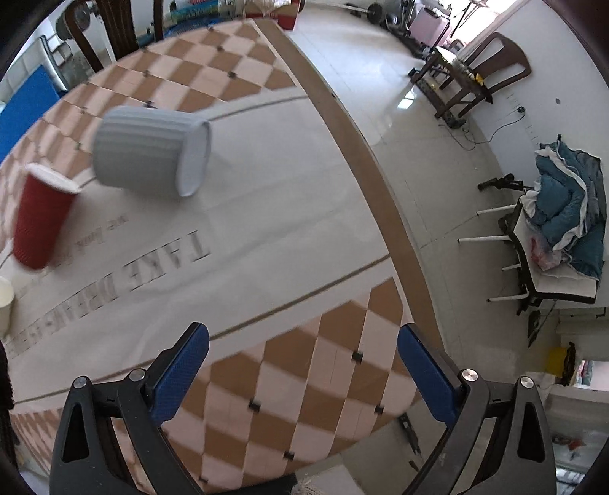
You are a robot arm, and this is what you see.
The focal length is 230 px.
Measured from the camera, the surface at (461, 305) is 115.8 cm away.
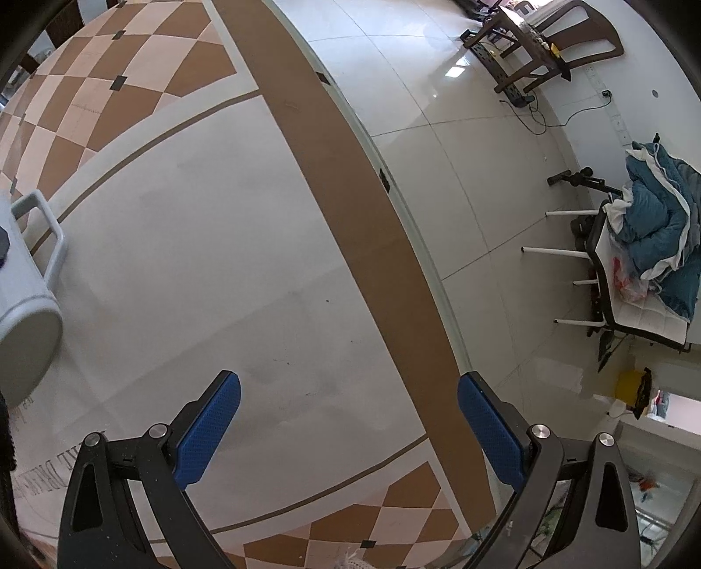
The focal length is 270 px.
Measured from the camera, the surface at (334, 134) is 12.2 cm away.
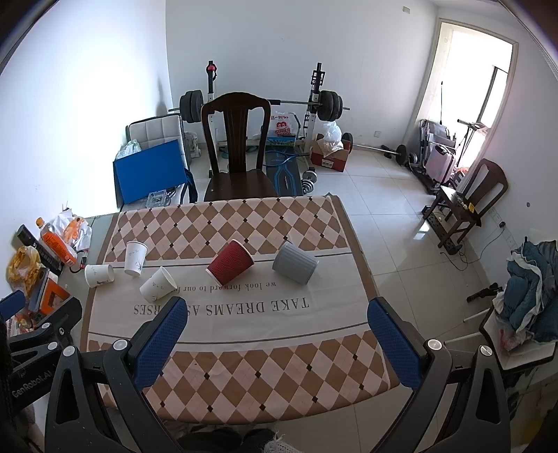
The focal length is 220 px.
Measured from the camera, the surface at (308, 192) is 188.0 cm away.
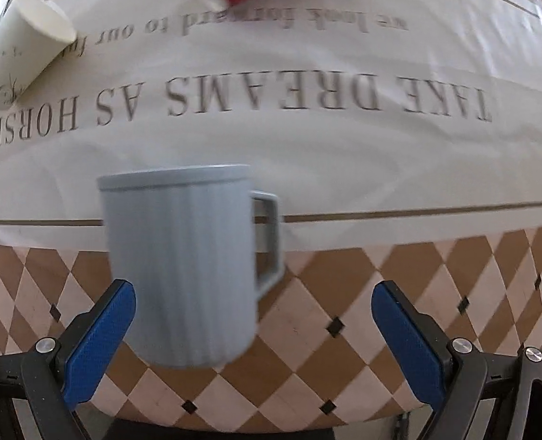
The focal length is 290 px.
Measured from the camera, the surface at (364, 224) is 20.3 cm away.
